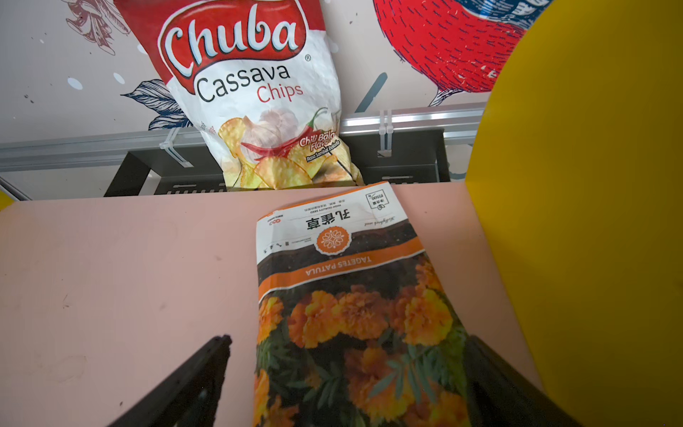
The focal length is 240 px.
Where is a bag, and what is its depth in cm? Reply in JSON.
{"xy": [361, 338], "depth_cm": 12.0}
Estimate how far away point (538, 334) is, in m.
0.105
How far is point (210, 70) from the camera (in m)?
0.207
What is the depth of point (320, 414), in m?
0.100
